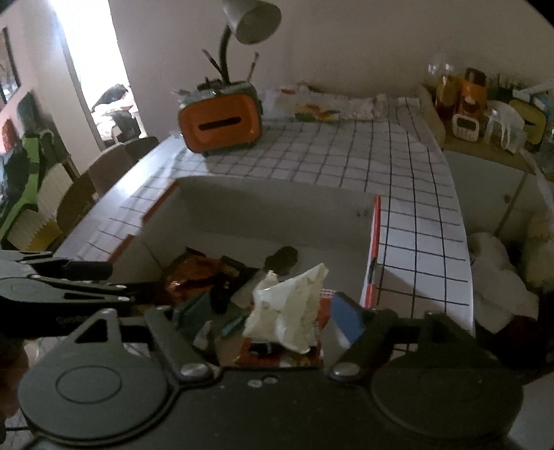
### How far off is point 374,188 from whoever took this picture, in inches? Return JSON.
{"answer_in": 17.2}

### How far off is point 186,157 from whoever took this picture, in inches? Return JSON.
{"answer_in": 24.1}

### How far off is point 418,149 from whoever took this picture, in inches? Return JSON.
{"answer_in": 20.1}

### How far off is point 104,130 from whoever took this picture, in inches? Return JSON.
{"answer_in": 103.5}

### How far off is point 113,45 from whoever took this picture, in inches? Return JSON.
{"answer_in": 76.6}

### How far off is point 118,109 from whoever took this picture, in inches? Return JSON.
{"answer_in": 106.6}

